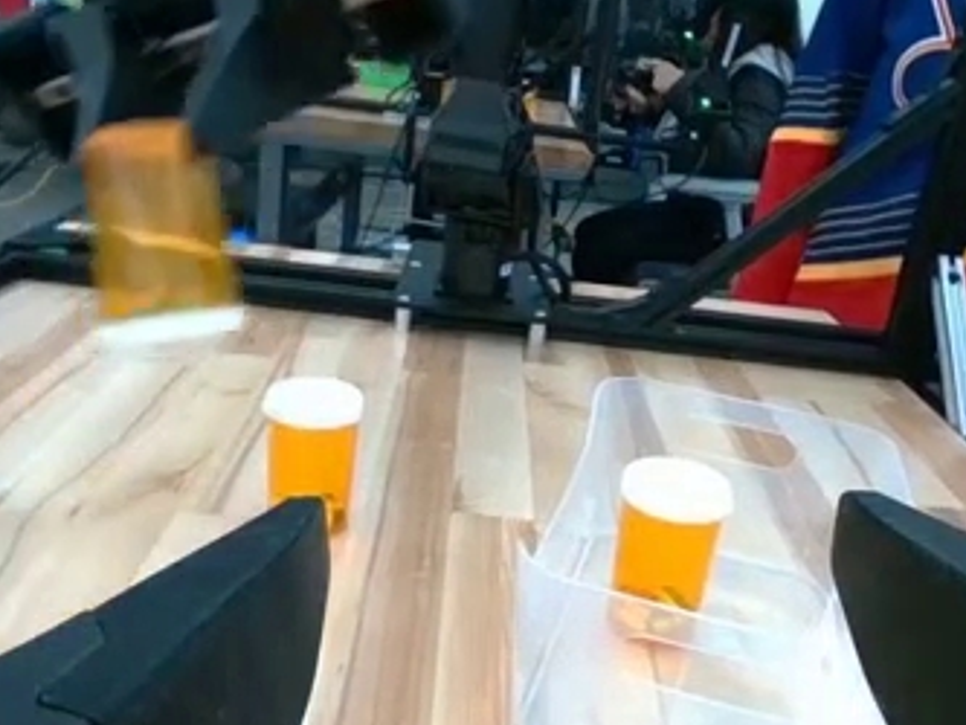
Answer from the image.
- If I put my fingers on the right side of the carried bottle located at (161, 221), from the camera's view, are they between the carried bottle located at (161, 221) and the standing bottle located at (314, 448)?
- Yes
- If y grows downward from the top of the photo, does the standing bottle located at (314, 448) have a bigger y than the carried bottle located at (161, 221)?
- Yes
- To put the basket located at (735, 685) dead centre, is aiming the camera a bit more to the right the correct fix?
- Yes
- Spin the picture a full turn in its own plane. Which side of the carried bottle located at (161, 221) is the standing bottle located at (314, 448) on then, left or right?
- Right
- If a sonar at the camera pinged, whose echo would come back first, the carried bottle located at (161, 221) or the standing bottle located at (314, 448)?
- The carried bottle
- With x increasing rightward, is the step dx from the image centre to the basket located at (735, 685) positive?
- Yes
